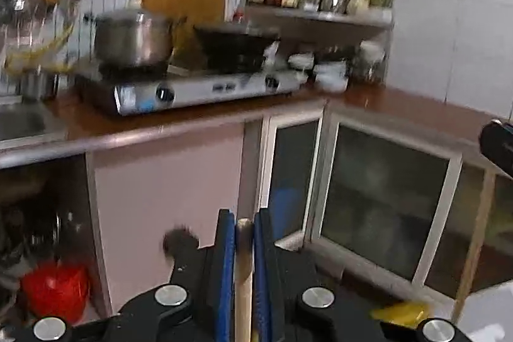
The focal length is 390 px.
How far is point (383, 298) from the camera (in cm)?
138.2
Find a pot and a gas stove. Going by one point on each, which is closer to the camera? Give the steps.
Pot: at (133, 38), depth ~ 107.0 cm
Gas stove: at (122, 92), depth ~ 95.9 cm
Compare the depths: 95.9 < 107.0
Closer: gas stove
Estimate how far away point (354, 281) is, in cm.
148.9
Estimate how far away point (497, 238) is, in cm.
104.3
